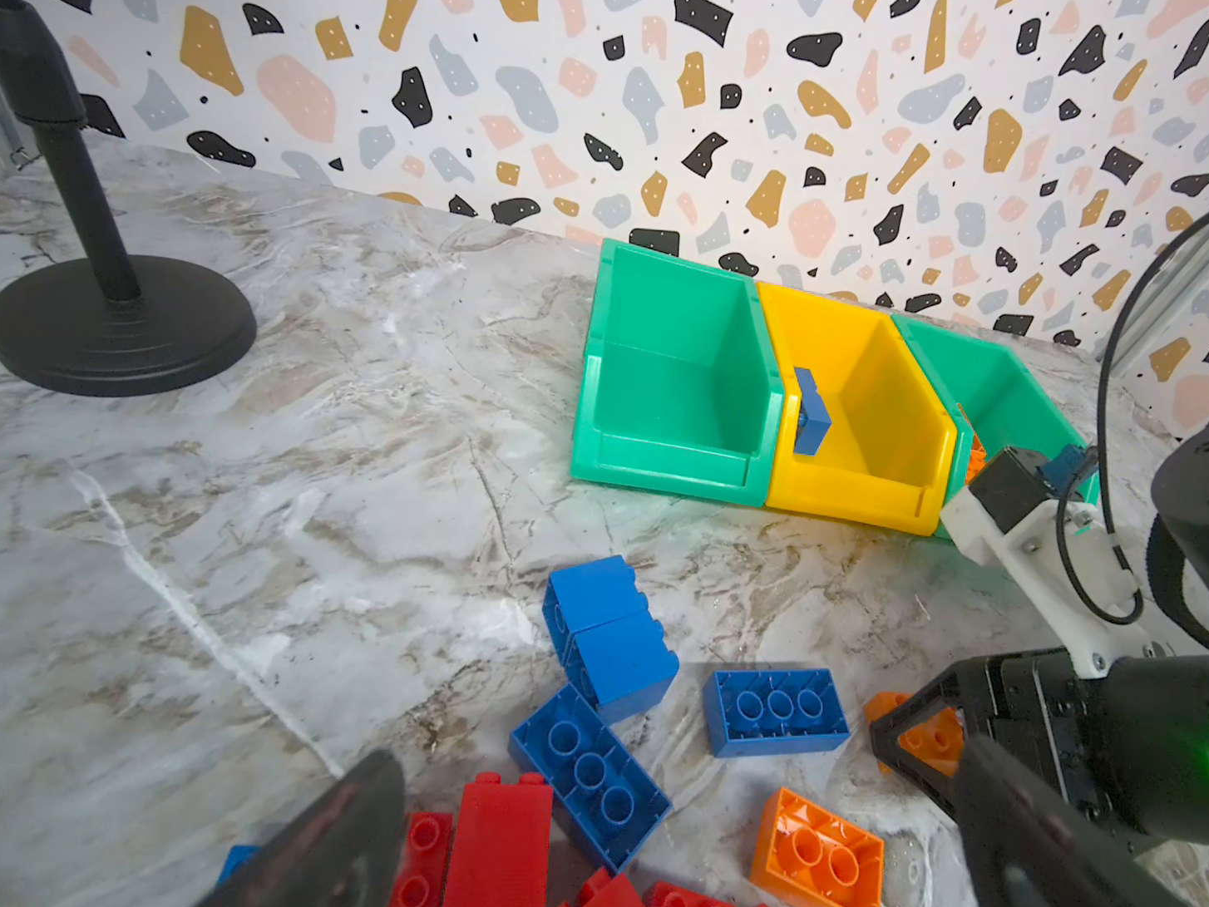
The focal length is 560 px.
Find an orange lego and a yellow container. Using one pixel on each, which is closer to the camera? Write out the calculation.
Orange lego: at (817, 857), depth ≈ 22.3 cm
Yellow container: at (867, 486), depth ≈ 35.2 cm
Compare the depths: 22.3 < 35.2
Answer: orange lego
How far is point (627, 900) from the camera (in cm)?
18.9
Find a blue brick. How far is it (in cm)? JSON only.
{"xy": [613, 805], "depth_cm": 21.7}
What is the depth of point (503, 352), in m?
0.41
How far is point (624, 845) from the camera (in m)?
0.21
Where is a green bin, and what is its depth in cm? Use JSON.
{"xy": [679, 410], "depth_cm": 42.4}
